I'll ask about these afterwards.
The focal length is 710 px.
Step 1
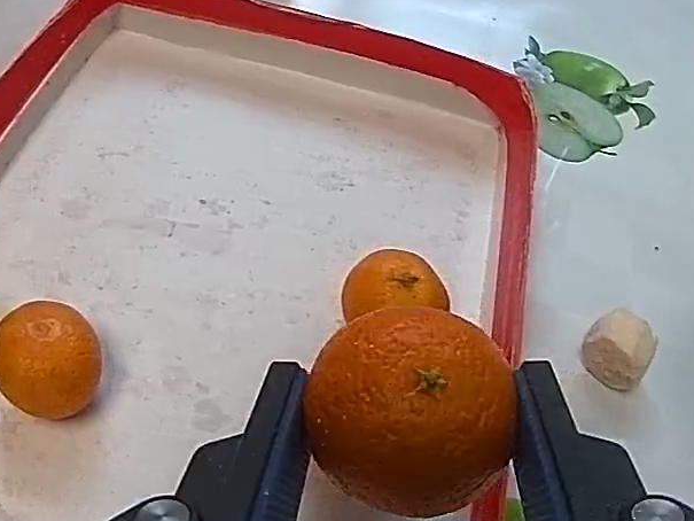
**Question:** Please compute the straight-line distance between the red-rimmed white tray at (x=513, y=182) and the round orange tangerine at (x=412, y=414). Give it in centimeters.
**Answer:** 18.3 cm

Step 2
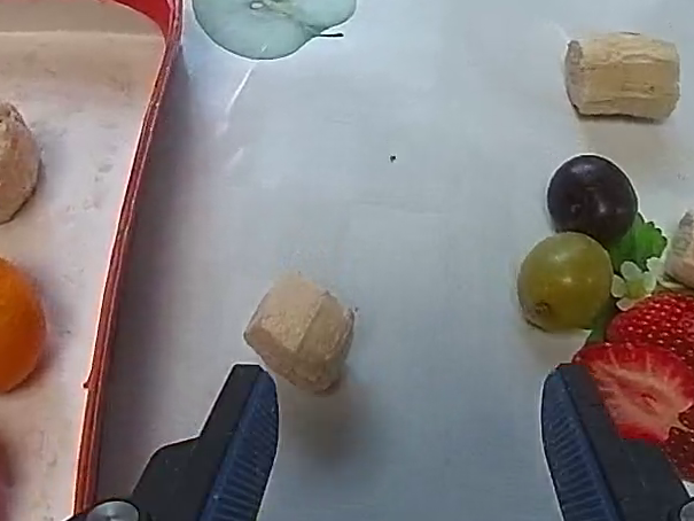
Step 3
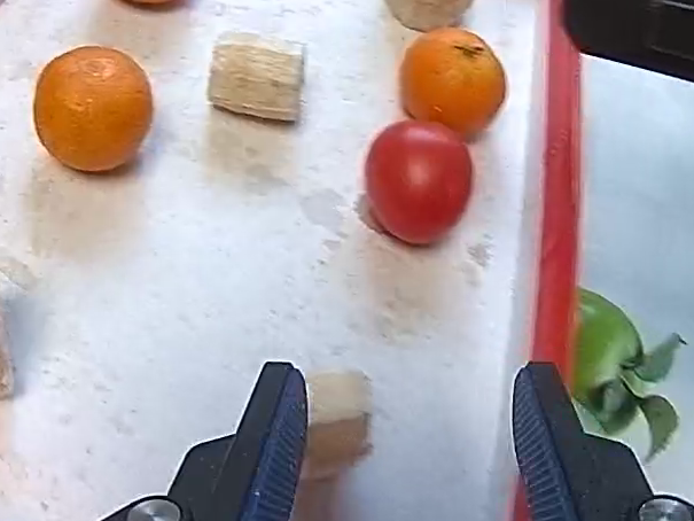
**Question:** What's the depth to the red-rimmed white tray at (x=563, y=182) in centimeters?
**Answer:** 20.6 cm

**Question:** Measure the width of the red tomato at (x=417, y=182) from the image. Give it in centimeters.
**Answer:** 3.0 cm

